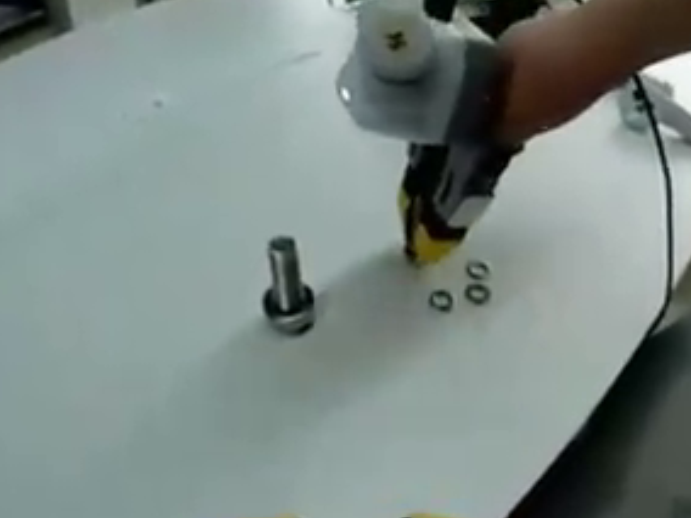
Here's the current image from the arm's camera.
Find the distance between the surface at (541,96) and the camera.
25.8 centimeters from the camera.
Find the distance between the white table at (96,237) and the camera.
43.0 centimeters from the camera.
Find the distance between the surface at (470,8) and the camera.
95.9 centimeters from the camera.
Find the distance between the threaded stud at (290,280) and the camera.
32.6 centimeters from the camera.
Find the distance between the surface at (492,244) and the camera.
41.6 centimeters from the camera.
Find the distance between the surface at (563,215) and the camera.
44.7 centimeters from the camera.
